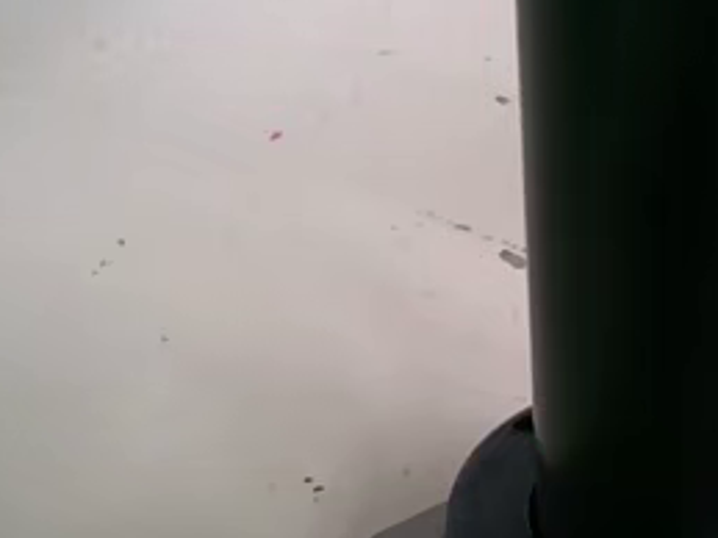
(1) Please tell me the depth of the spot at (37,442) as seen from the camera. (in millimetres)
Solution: I'd estimate 124 millimetres.
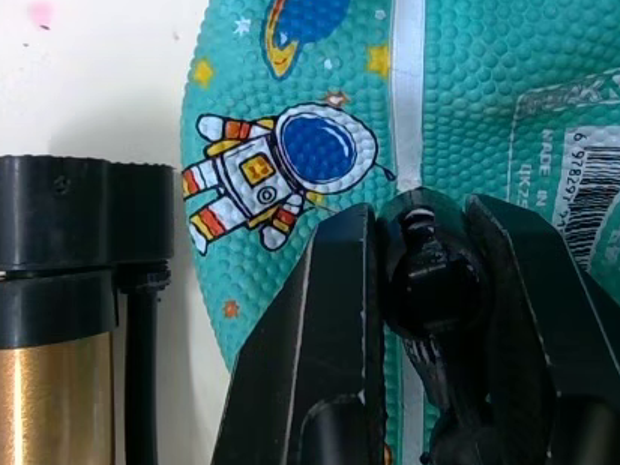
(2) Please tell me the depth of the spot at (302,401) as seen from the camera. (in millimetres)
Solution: I'd estimate 62 millimetres.
